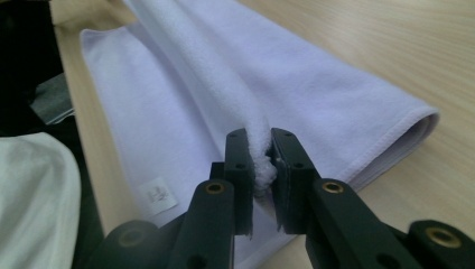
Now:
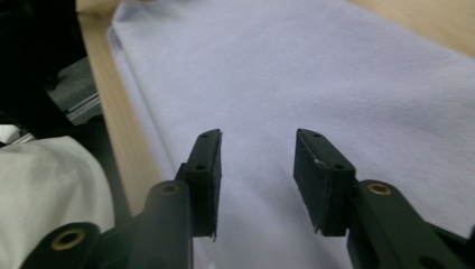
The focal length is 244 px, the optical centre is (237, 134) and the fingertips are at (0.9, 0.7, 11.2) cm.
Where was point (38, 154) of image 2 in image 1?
[16, 142]
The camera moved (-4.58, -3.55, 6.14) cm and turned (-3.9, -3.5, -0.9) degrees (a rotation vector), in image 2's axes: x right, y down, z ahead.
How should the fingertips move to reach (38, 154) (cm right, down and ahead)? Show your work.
Match in image 1: (16, 142)
Lens distortion: small
Without the rotation = (16, 142) rotated by (3.9, 3.5, 0.9) degrees = (42, 122)
Parallax in y = 122 - 154 = -32 px
Pixels from centre = 122 - 134 = -12 px
Depth = (focal length × move down - pixels from centre × move ahead) / parallax = (244 × (-3.55) - (-12) × 6.14) / (-32) = (-866.2 - (-73.68)) / (-32) = -792.52 / (-32) = 24.8 cm
Right of the camera ≈ -20.4 cm
Down from the camera ≈ 2.0 cm
From the fingertips = (right, down, depth) - fingertips = (-20.4, 2.0, 24.8) - (0.9, 0.7, 11.2) = (-21.3, 1.3, 13.6) cm
Between the fingers? no
